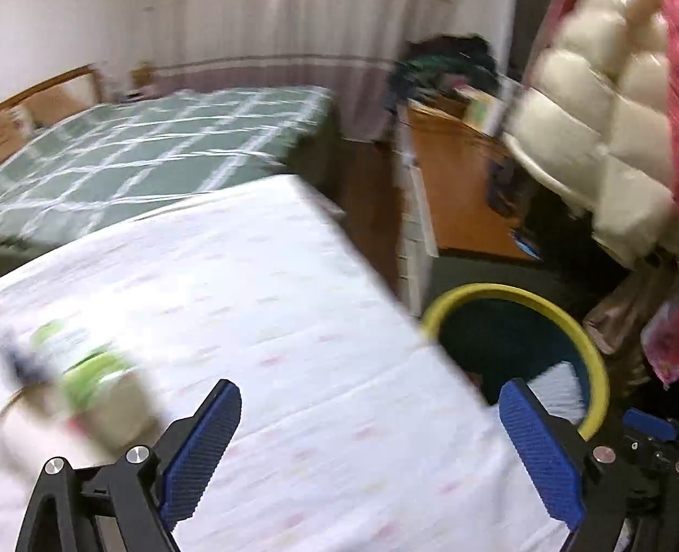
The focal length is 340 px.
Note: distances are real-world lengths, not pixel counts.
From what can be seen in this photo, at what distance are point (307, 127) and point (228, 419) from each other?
140.1 cm

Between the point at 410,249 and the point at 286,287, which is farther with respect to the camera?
the point at 410,249

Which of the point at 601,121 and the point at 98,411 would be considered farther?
the point at 601,121

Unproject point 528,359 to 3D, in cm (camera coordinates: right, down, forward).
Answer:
(26.9, 11.7, 41.3)

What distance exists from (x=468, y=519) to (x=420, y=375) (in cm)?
11.7

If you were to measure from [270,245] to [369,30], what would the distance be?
9.174ft

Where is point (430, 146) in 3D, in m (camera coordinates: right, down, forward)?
(0.347, -0.512, 1.210)

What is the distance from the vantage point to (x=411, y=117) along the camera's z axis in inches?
60.89

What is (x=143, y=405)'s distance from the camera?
0.187 m

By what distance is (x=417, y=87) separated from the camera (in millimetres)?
1855

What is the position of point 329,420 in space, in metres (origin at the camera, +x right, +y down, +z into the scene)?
(-0.008, 0.099, 0.215)

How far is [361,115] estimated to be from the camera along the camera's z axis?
271.0cm

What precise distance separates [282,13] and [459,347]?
3014mm

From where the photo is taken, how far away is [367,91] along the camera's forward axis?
2.581 metres

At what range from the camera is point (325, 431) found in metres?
0.209

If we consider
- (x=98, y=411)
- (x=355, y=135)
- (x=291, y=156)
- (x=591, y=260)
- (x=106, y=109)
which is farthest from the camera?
(x=355, y=135)

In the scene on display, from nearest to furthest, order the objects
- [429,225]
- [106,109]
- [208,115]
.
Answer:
1. [429,225]
2. [208,115]
3. [106,109]

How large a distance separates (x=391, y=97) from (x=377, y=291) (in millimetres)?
2241

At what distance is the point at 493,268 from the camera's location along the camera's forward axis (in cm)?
68.7

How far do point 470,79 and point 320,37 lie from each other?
139.6cm

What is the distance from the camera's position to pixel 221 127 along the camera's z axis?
50.26 inches

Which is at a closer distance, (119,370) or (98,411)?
(98,411)

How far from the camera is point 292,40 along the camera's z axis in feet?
7.712
